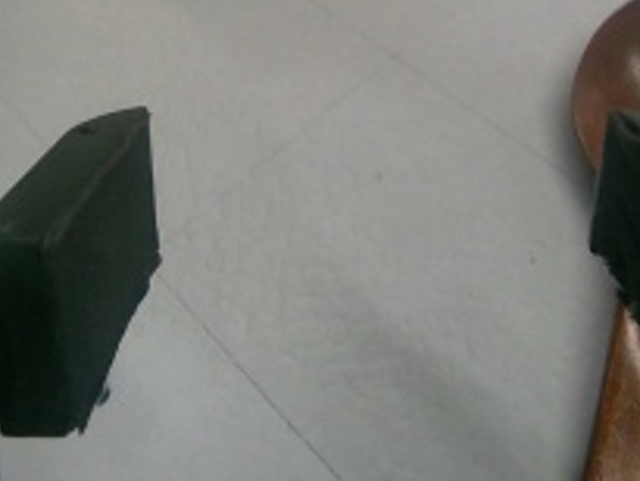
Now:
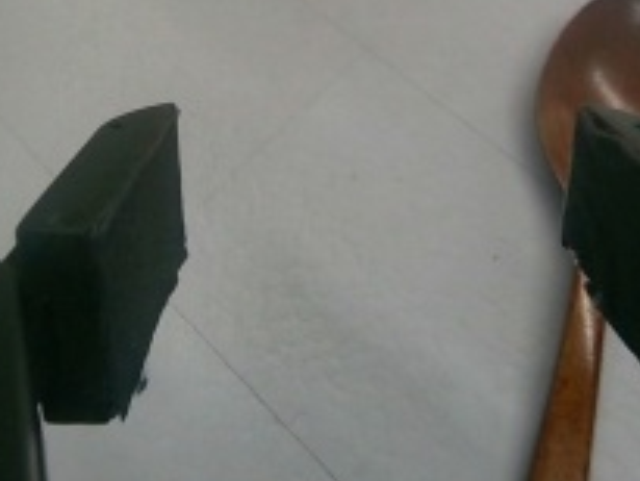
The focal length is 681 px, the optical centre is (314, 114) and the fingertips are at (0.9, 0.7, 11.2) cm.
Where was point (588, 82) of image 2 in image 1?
[625, 85]
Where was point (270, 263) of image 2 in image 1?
[288, 261]
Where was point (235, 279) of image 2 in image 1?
[250, 276]
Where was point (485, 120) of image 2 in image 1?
[517, 123]
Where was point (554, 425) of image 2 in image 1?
[606, 437]
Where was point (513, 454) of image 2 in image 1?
[559, 472]
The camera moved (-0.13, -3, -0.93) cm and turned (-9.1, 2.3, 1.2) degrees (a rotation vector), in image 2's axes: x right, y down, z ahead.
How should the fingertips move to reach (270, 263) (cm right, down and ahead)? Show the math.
In image 1: (288, 261)
Lens distortion: small
Corrected for the turn = (288, 261) rotated by (9.1, -2.3, -1.2) degrees = (263, 152)
Parallax in y = 152 - 263 = -111 px
Pixels from centre = 152 - 114 = 38 px
Depth = (focal length · move down - pixels from centre · move ahead) / parallax = (681 · (-3) - 38 · (-0.93)) / (-111) = (-2043 - (-35.34)) / (-111) = -2007.66 / (-111) = 18.1 cm
Right of the camera = (x - centre x) · depth / focal length = (270 - 314) · 18.1 / 681 = -1.2 cm
Down from the camera = (y - centre y) · depth / focal length = (263 - 114) · 18.1 / 681 = 4.0 cm
Offset = (right, down, depth) - fingertips = (-1.2, 4.0, 18.1) - (0.9, 0.7, 11.2) = (-2.1, 3.3, 6.9) cm
Between the fingers? no
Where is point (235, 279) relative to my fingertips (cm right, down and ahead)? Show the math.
In image 1: (250, 276)
Lens distortion: small
Corrected for the turn = (250, 276) rotated by (9.1, -2.3, -1.2) degrees = (226, 167)
Parallax in y = 167 - 279 = -112 px
Pixels from centre = 167 - 114 = 53 px
Depth = (focal length · move down - pixels from centre · move ahead) / parallax = (681 · (-3) - 53 · (-0.93)) / (-112) = (-2043 - (-49.29)) / (-112) = -1993.71 / (-112) = 17.8 cm
Right of the camera = (x - centre x) · depth / focal length = (235 - 314) · 17.8 / 681 = -2.1 cm
Down from the camera = (y - centre y) · depth / focal length = (279 - 114) · 17.8 / 681 = 4.3 cm
Offset = (right, down, depth) - fingertips = (-2.1, 4.3, 17.8) - (0.9, 0.7, 11.2) = (-3.0, 3.6, 6.6) cm
Between the fingers? no
